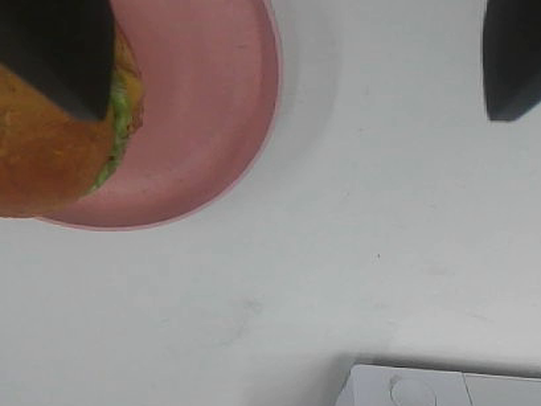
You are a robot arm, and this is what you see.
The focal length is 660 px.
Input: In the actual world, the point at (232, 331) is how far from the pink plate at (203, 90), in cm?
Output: 21.1 cm.
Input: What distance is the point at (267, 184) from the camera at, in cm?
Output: 43.2 cm.
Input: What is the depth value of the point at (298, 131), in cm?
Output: 40.8 cm.
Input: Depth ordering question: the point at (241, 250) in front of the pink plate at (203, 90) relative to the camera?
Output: No.
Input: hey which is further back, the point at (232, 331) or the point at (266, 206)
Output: The point at (232, 331).
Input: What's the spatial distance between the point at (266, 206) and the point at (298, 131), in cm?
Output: 6.2 cm.
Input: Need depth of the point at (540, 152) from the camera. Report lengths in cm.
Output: 41.7 cm.
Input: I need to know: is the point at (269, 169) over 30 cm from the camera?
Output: Yes.
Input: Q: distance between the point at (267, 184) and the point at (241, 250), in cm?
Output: 6.1 cm.
